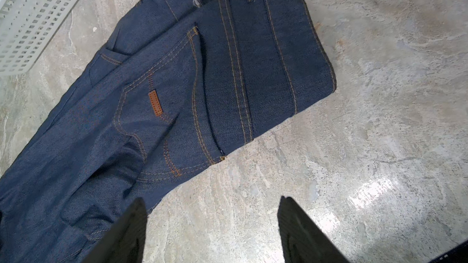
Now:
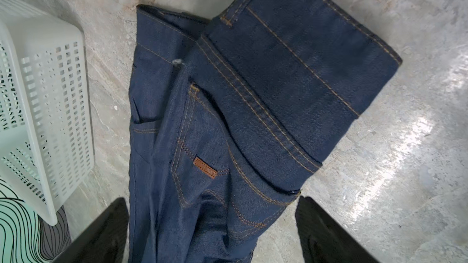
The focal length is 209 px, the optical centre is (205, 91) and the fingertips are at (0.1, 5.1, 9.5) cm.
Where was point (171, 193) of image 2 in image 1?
[108, 109]
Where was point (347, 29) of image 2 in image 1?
[316, 51]
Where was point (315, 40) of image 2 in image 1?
[294, 47]
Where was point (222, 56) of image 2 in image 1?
[231, 15]
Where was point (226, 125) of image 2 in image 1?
[203, 66]
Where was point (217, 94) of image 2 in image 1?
[212, 40]
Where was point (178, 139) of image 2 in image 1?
[149, 69]
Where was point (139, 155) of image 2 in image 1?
[90, 79]
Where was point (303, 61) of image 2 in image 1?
[281, 54]
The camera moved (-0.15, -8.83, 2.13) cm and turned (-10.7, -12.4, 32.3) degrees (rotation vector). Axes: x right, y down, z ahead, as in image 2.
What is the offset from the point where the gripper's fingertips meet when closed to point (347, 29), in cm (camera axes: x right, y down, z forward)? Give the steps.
In image 1: (316, 51)
Lens distortion: small
Without the rotation = (316, 51) rotated by (10.7, 12.4, -32.3) degrees = (331, -81)
Shift in y = -81 - 29 = -110 px
Pixels from centre = -81 - 91 = -172 px
Depth = (focal length * move down - pixels from centre * move ahead) / shift = (209 * (-8.83) - (-172) * 2.13) / (-110) = (-1845.47 - (-366.36)) / (-110) = -1479.11 / (-110) = 13.4 cm
Right of the camera: about 9.0 cm
Down from the camera: about -3.7 cm
From the fingertips = (right, down, depth) - fingertips = (9.0, -3.7, 13.4) - (0.1, 5.1, 9.5) = (8.9, -8.8, 3.9) cm
Between the fingers? no
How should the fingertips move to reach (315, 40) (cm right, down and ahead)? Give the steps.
In image 1: (294, 47)
Lens distortion: small
Without the rotation = (294, 47) rotated by (10.7, 12.4, -32.3) degrees = (303, -67)
Shift in y = -67 - 40 = -107 px
Pixels from centre = -67 - 91 = -158 px
Depth = (focal length * move down - pixels from centre * move ahead) / shift = (209 * (-8.83) - (-158) * 2.13) / (-107) = (-1845.47 - (-336.54)) / (-107) = -1508.93 / (-107) = 14.1 cm
Right of the camera: about 7.4 cm
Down from the camera: about -3.2 cm
From the fingertips = (right, down, depth) - fingertips = (7.4, -3.2, 14.1) - (0.1, 5.1, 9.5) = (7.3, -8.3, 4.6) cm
Between the fingers? no
